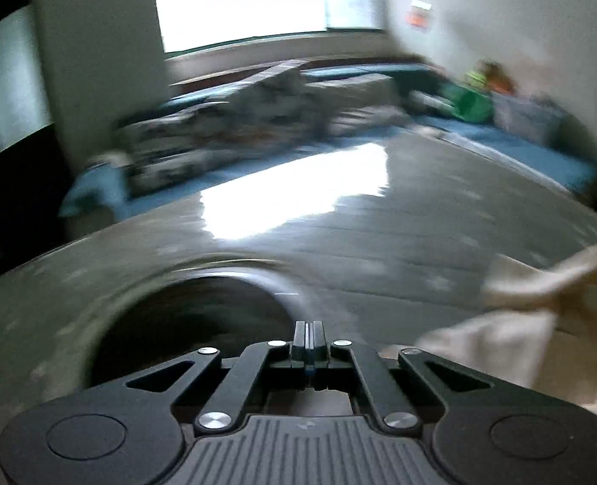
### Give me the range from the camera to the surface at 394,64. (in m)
2.24 meters.

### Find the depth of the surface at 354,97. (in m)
1.85 meters.

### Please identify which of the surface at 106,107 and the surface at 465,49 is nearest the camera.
The surface at 106,107.

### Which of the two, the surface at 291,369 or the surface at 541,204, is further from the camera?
The surface at 541,204.

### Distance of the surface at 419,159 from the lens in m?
0.55 meters.

